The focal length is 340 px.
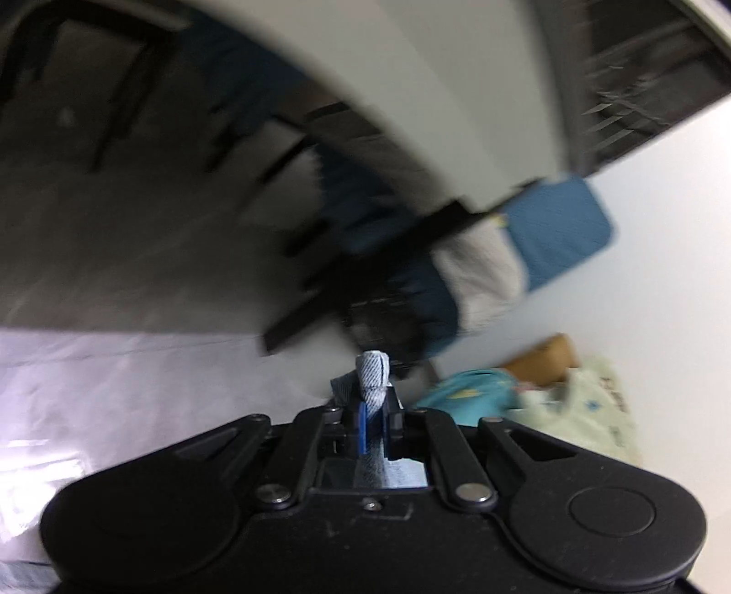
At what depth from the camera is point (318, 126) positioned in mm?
757

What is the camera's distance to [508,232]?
3.159ft

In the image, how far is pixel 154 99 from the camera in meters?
0.75

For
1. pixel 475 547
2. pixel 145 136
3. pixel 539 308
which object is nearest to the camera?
pixel 475 547

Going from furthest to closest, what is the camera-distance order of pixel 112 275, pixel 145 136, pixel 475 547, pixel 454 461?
pixel 145 136 → pixel 112 275 → pixel 454 461 → pixel 475 547

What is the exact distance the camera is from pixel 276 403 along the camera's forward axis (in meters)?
0.70

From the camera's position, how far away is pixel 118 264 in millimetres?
525

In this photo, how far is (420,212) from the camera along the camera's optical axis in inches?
27.38

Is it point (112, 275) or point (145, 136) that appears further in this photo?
point (145, 136)

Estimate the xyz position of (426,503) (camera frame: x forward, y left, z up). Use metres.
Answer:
(0.061, -0.011, -0.038)

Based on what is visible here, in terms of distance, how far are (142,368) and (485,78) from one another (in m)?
0.64

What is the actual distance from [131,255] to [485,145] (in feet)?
2.16

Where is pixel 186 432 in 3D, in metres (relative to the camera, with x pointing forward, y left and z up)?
(0.507, 0.328, -0.208)

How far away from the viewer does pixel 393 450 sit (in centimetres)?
10.3

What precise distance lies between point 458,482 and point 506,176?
0.42 meters

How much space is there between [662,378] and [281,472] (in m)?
1.23

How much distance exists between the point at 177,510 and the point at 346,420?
0.214 feet

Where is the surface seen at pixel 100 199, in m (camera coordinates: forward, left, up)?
(0.525, 0.587, 0.246)

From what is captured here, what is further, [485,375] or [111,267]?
[485,375]

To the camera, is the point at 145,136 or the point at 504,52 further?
the point at 145,136

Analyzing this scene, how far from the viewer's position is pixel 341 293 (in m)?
0.61

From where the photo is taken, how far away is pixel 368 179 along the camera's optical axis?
2.493 ft

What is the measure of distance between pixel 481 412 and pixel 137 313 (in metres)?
0.66
